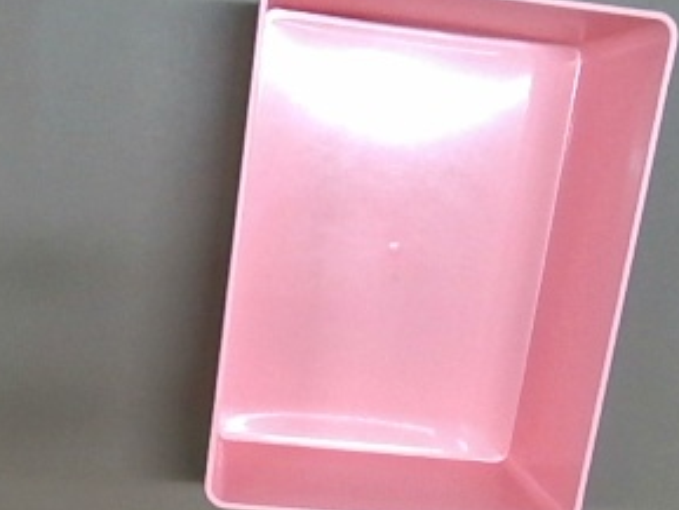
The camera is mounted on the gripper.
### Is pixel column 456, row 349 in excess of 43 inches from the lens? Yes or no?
no

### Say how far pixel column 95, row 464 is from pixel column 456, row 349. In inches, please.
10.8

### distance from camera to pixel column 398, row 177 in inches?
25.2

